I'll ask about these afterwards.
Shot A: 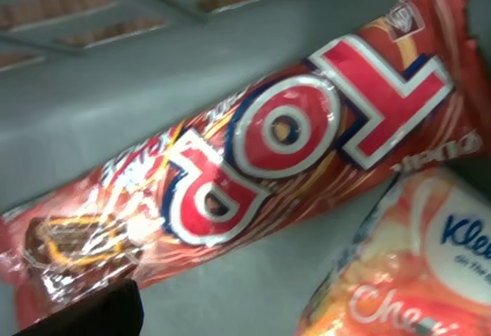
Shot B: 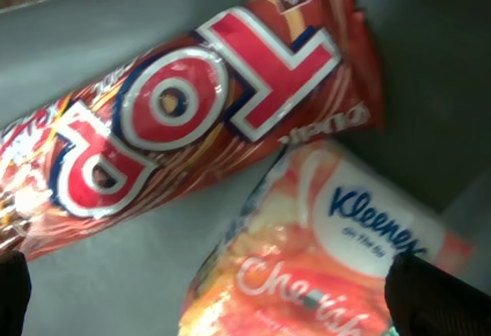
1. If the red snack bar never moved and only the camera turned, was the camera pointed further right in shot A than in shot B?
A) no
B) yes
A) no
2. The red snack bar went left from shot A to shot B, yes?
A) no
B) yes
B) yes
